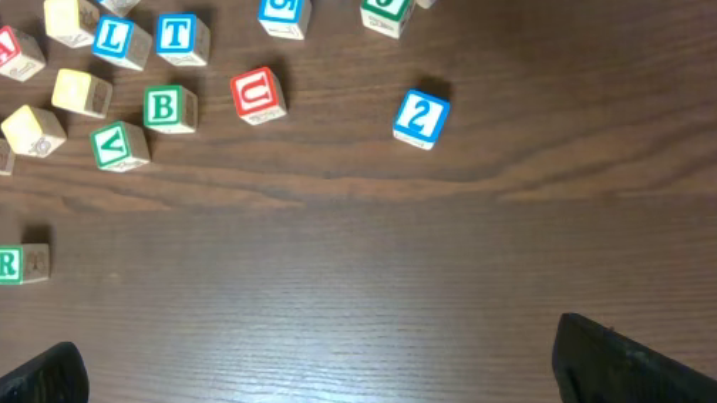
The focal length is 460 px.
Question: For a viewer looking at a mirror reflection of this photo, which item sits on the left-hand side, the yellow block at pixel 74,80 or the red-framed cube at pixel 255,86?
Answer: the red-framed cube

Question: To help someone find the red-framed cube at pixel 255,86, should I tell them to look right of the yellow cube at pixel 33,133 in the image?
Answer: yes

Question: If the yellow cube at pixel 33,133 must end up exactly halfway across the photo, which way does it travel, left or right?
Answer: right

